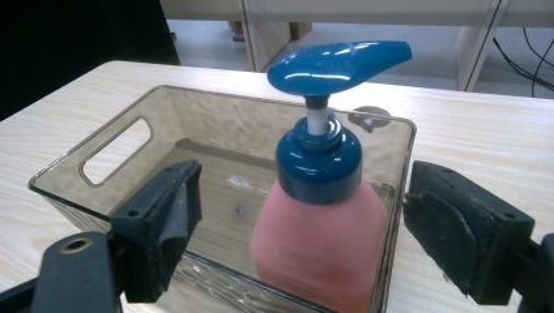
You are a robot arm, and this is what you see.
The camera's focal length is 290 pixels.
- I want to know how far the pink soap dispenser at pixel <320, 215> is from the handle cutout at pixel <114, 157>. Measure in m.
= 0.320
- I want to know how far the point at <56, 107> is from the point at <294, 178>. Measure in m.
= 0.520
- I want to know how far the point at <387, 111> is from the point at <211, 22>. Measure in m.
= 2.899
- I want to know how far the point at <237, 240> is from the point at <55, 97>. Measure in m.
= 0.472
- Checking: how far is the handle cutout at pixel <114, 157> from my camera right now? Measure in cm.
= 35.3
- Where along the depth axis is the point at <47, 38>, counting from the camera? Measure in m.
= 1.043
